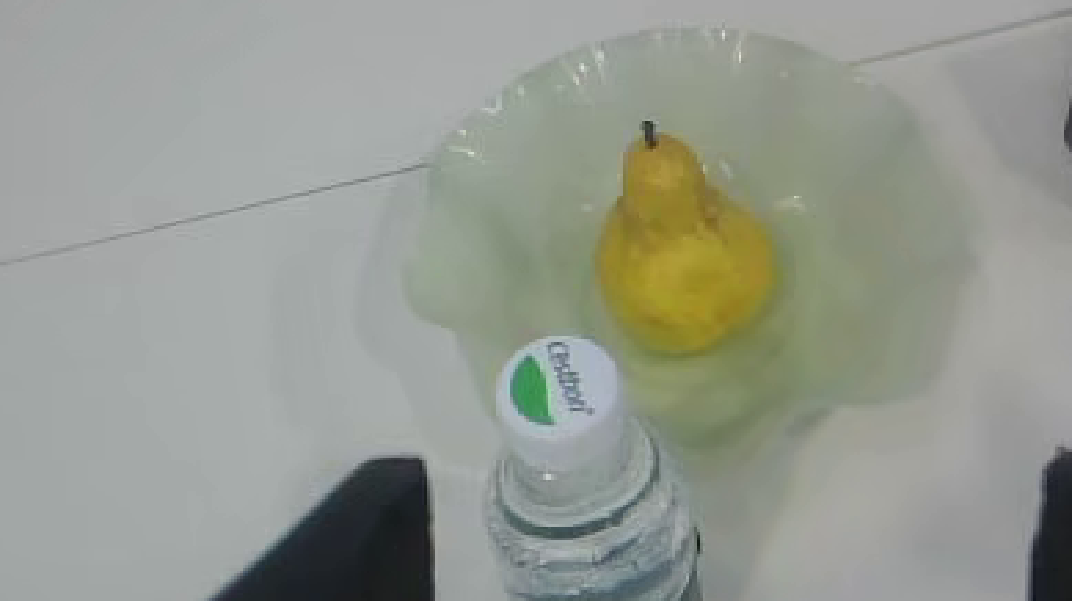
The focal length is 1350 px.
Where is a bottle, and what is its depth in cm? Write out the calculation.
Position in the image: (585, 503)
Edge pixels: (499, 559), (685, 497)
Size in pixels = √((685 - 499)² + (559 - 497)²) = 196 px
Physical size ≈ 5.4 cm
Depth = focal length · physical size / size in pixels = 1350 · 5.4 / 196 = 37.2 cm
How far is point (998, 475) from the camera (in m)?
0.51
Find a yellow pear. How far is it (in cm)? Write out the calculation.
Position in the image: (684, 255)
Edge pixels: (618, 199), (740, 326)
Size in pixels = √((740 - 618)² + (326 - 199)²) = 176 px
Physical size ≈ 6.8 cm
Depth = focal length · physical size / size in pixels = 1350 · 6.8 / 176 = 52.2 cm
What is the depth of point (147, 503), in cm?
52.2
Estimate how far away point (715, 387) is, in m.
0.54
